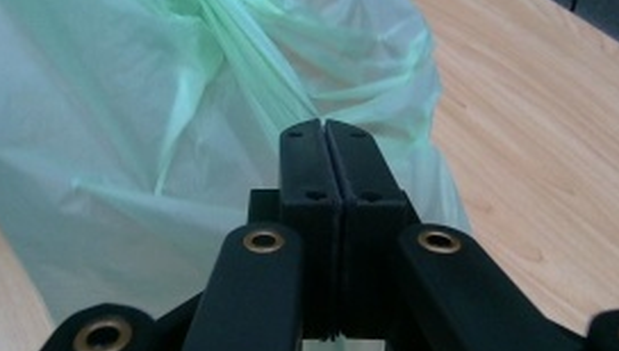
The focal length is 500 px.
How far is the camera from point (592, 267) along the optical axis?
1.099ft

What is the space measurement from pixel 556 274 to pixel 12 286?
331 millimetres

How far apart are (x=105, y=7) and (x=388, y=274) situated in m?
0.128

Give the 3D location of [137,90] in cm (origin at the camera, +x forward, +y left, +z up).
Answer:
(15.5, 5.6, 2.8)

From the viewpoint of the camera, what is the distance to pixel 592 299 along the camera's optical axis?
322 millimetres

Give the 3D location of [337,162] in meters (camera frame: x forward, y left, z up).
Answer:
(0.096, -0.005, 0.003)

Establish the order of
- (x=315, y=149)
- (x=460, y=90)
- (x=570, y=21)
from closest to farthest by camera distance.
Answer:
1. (x=315, y=149)
2. (x=460, y=90)
3. (x=570, y=21)

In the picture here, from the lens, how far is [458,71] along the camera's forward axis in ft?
1.392

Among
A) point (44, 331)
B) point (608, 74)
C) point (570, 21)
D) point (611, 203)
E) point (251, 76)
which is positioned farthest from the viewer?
point (570, 21)

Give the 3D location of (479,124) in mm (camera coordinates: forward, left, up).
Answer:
(393, -131, 40)

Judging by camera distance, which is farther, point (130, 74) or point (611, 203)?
point (611, 203)

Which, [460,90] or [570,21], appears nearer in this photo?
[460,90]

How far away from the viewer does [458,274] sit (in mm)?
68

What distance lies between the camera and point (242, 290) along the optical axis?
6.3 centimetres

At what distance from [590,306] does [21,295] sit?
0.338 meters

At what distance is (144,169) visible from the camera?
0.151 metres

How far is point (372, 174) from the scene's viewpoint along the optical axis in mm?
90

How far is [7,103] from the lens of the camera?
15.3 cm

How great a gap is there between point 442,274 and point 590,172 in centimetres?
36.5

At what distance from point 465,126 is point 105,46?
30.1 cm

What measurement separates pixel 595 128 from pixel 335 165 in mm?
382

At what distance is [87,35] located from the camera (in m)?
0.154

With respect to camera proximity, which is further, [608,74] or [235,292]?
[608,74]
